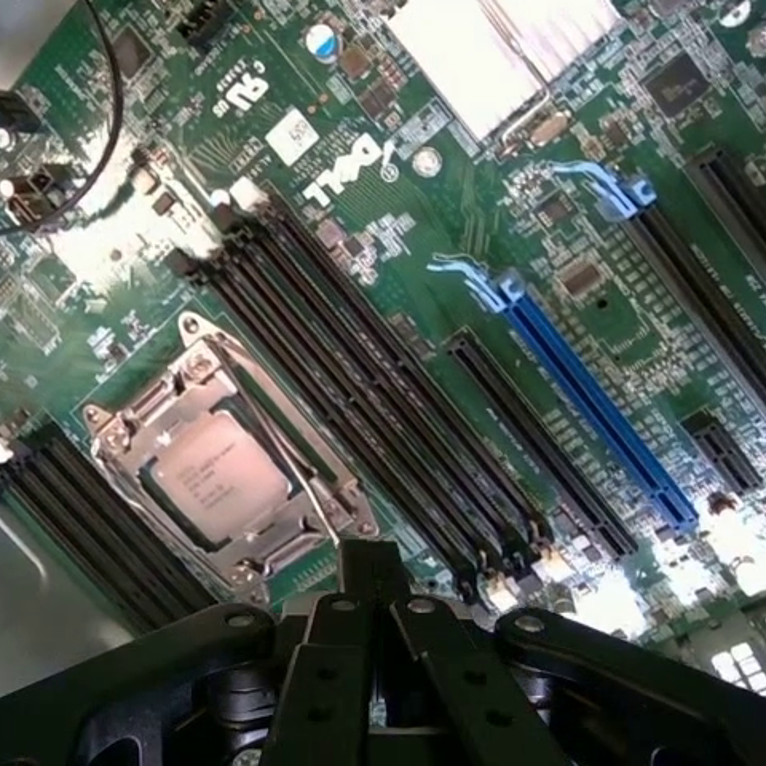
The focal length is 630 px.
In reality, the cpu at (227, 474) is 45 millimetres wide.
The distance from the camera to the cpu at (227, 474) comes out to 225 millimetres.
